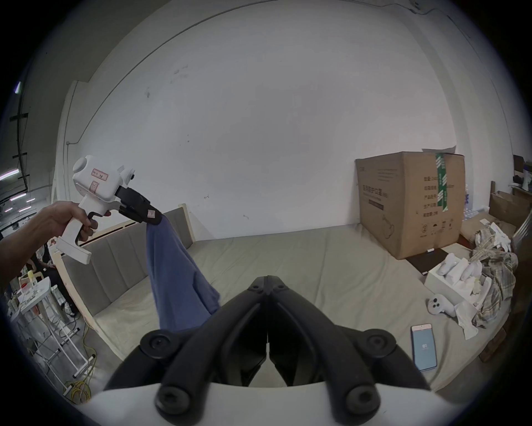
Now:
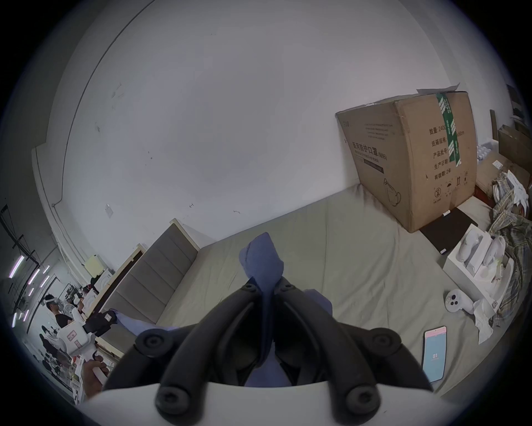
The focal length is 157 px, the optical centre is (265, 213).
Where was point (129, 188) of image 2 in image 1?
[153, 159]
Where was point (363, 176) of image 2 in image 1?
[364, 217]
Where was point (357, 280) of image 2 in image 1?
[350, 283]
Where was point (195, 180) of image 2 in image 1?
[220, 176]
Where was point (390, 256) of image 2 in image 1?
[379, 271]
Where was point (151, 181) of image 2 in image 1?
[178, 162]
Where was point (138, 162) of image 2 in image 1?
[173, 140]
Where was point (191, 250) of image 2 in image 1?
[187, 239]
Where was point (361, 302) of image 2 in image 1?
[353, 299]
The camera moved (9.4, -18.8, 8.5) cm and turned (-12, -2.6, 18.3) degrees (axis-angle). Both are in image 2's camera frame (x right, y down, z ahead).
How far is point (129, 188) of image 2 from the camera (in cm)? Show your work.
In image 1: (153, 159)
Lens distortion: too large to triangulate
Depth ≈ 120.8 cm
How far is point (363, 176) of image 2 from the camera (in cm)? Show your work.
In image 1: (364, 217)
Lens distortion: too large to triangulate
Depth ≈ 83.7 cm
